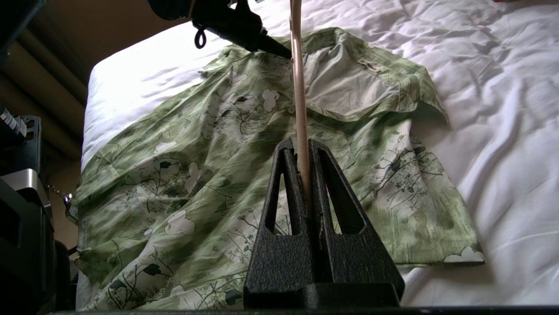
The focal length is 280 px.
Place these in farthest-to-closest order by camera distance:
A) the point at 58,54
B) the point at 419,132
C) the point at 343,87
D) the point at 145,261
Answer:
the point at 58,54, the point at 343,87, the point at 419,132, the point at 145,261

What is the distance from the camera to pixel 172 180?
0.471m

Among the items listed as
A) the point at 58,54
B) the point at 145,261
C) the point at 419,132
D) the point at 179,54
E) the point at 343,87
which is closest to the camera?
the point at 145,261

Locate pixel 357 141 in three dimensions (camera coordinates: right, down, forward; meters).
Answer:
(0.114, -0.027, 0.421)

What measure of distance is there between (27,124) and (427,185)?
852mm

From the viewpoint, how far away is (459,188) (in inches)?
14.16

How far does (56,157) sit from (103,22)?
738 millimetres

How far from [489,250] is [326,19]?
59.0 cm

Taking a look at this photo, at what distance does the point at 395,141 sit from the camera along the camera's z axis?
15.25 inches

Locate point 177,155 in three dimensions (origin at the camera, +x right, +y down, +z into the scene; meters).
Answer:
(-0.176, -0.007, 0.477)

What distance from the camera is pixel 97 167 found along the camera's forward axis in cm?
53.0

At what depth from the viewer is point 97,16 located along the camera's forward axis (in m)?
1.270

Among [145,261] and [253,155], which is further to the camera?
[253,155]

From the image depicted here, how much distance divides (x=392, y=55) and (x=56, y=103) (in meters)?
1.473

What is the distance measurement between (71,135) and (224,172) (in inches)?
55.19

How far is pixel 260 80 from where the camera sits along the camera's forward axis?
22.83 inches

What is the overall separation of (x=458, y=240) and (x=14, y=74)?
1.605m

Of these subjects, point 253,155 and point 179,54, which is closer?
point 253,155

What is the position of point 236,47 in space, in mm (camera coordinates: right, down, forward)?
(-108, -270, 674)

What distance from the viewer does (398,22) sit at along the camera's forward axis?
0.613 meters

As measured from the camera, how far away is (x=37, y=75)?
3.937 feet

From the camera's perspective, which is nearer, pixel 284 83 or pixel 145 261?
pixel 145 261

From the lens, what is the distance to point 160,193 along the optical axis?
0.461 meters
